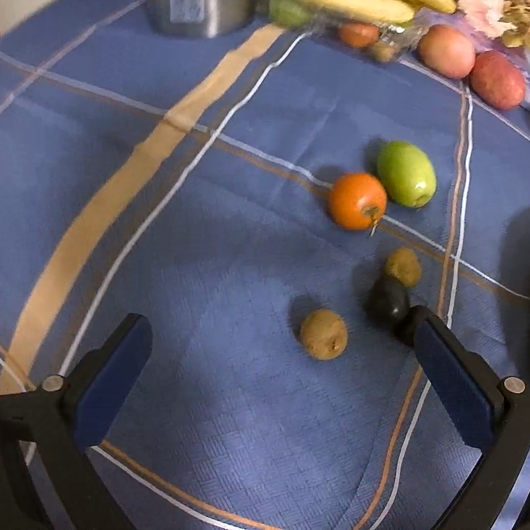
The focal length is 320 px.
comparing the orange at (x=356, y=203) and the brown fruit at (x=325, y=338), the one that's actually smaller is the brown fruit.
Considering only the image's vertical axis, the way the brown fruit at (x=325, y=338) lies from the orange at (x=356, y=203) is down.
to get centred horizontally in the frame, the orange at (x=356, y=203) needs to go left.
